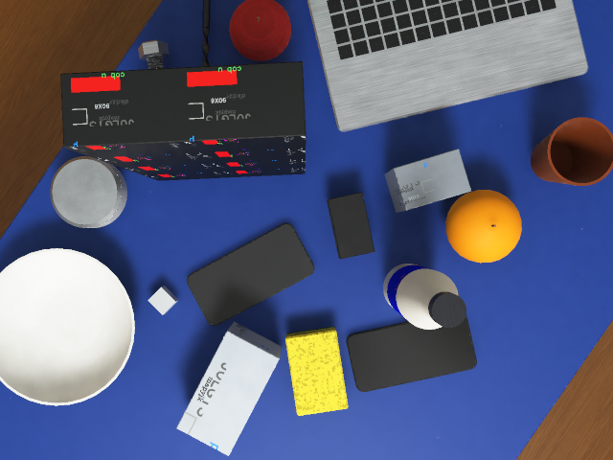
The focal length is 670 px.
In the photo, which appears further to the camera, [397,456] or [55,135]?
[55,135]

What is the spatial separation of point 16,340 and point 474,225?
55.5cm

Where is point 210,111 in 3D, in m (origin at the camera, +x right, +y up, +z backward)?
(-0.071, 0.087, -0.490)

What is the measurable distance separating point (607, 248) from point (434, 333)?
0.233 metres

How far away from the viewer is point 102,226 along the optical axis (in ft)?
2.648

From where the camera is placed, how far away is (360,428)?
2.674ft

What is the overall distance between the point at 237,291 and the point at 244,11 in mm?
326

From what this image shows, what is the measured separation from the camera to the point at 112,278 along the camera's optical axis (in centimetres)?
77.8

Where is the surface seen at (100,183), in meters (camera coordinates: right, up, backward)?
(-0.242, 0.055, -0.780)

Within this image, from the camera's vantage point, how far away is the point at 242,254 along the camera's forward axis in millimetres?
807

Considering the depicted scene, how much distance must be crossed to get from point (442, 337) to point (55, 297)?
473 mm

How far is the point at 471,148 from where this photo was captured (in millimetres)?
817

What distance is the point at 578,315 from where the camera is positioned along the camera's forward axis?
0.817 m

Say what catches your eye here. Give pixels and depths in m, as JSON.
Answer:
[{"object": "sponge", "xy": [316, 371], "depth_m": 0.783}, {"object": "bowl", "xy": [56, 327], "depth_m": 0.810}, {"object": "box", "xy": [190, 120], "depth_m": 0.490}]

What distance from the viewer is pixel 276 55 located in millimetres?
779

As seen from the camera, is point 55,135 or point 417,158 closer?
point 417,158

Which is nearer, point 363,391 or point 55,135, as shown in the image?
point 363,391

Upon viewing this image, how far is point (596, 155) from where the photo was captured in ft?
2.504
